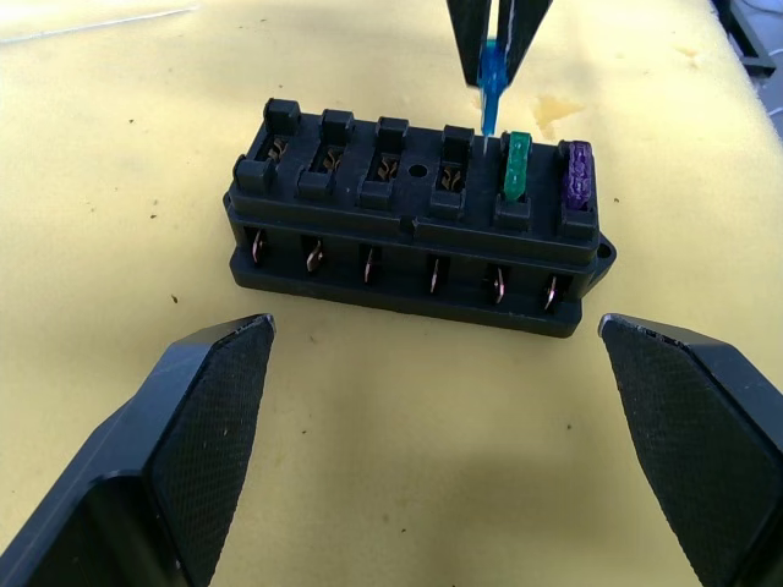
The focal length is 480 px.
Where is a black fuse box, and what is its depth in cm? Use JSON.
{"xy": [416, 231], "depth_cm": 11.7}
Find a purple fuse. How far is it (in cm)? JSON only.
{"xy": [579, 173], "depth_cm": 11.8}
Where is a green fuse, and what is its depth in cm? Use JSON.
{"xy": [516, 165], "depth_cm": 11.7}
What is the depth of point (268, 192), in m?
0.12
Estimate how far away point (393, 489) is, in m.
0.10
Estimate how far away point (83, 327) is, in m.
0.13
